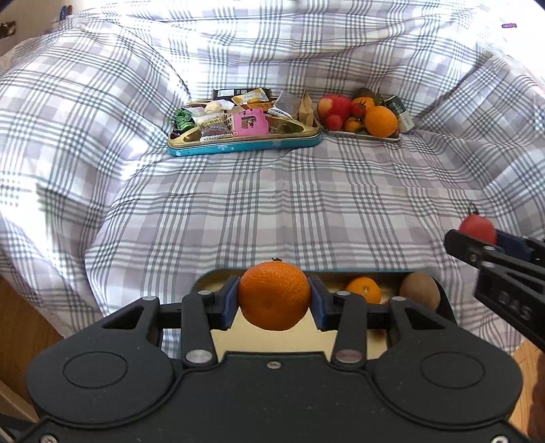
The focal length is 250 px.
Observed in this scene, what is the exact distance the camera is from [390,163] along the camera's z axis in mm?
436

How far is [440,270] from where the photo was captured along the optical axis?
289 mm

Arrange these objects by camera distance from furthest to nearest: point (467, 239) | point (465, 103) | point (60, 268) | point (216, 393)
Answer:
1. point (465, 103)
2. point (60, 268)
3. point (467, 239)
4. point (216, 393)

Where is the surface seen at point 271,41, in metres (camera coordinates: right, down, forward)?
(-0.006, -0.388, 0.443)

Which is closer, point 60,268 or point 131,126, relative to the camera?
point 60,268

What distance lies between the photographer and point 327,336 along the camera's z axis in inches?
10.01

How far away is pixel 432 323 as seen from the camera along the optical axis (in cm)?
7.1

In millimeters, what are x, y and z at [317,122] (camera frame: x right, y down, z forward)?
(88, -203, 481)

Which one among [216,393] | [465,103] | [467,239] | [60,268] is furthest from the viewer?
[465,103]

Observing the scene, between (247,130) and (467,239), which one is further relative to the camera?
(247,130)

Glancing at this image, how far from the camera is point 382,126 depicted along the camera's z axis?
45.4 cm

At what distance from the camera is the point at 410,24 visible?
0.374 m

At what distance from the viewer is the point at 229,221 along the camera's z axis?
13.53 inches

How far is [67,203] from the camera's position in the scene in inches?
11.45

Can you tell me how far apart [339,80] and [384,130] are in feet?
0.633

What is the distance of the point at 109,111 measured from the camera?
13.53 inches

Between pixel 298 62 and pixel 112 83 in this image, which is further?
pixel 298 62

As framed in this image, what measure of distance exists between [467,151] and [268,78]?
48.7 cm

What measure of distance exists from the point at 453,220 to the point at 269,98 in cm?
47.5

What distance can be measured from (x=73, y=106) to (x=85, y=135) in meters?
0.062

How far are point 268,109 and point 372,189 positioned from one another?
253 mm

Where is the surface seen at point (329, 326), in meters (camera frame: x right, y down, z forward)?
(0.022, 0.043, 0.096)

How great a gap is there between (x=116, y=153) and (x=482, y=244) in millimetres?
517
